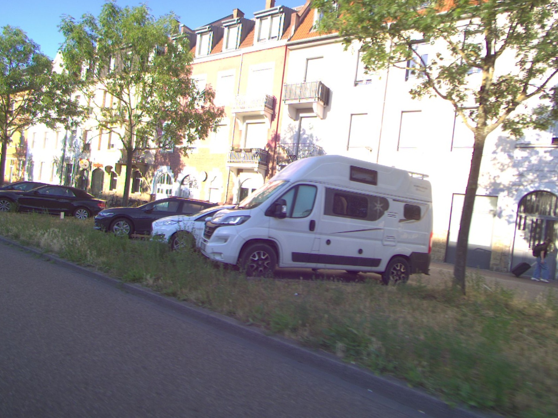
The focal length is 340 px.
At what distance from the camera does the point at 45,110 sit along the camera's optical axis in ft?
67.7

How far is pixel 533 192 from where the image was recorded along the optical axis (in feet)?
43.3

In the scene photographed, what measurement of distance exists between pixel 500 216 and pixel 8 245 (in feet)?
53.9

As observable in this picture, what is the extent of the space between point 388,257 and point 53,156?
131 feet

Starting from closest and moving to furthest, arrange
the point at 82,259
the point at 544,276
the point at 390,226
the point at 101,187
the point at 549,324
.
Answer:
1. the point at 549,324
2. the point at 82,259
3. the point at 390,226
4. the point at 544,276
5. the point at 101,187

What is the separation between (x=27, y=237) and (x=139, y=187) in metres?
21.5

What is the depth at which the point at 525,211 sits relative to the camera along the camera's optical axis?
526 inches

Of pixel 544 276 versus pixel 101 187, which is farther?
pixel 101 187

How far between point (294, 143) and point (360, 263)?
13.3 m

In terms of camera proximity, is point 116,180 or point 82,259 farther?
point 116,180

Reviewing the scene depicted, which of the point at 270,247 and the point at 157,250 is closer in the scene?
the point at 157,250

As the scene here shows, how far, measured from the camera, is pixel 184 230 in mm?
8006

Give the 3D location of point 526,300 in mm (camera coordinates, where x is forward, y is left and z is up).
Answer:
(7485, -5649, -2004)

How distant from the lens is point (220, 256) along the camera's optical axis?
667 centimetres

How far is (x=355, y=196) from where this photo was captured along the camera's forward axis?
24.6ft

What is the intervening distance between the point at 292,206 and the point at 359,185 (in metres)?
1.71

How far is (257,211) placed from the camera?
6.74 meters

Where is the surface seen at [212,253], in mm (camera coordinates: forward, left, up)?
(6641, 1265, -823)

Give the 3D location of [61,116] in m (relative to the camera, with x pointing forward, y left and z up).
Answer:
(21.55, 12.97, 5.33)

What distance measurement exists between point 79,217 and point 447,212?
16055 mm

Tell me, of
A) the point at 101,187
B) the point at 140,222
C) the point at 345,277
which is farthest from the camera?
the point at 101,187

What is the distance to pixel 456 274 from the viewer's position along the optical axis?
697 cm

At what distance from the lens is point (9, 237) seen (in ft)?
29.3
